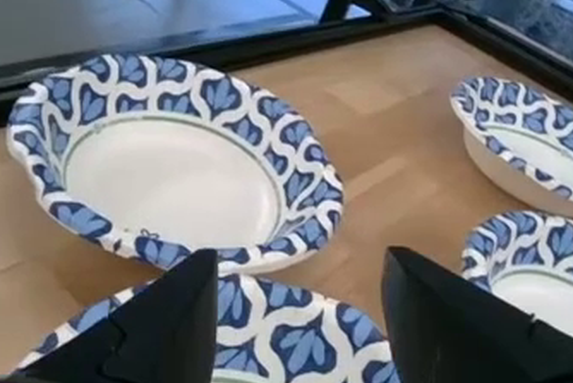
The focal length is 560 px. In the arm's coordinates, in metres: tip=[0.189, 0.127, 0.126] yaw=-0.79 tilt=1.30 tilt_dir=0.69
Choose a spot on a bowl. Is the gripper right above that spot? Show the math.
Bowl: at (174, 160)
Going straight down, the gripper lands: below the picture
Error right in the picture: about -0.019 m
Error up in the picture: about 0.213 m
Picture right, in the arm's axes = (cos(yaw), sin(yaw)) = (cos(-0.79), sin(-0.79)) = (0.704, -0.710)
Picture up, in the arm's axes = (-sin(yaw), cos(yaw)) = (0.710, 0.704)
Move = error right * picture right + error up * picture up = -0.019 * (0.704, -0.710) + 0.213 * (0.710, 0.704) = (0.138, 0.163) m
New position = tip + move = (0.189, 0.127) + (0.138, 0.163) = (0.327, 0.290) m
Distance to move = sqrt(0.138^2 + 0.163^2) = 0.214 m
Lined up (within 0.02 m)? 0.214 >= 0.02, so no
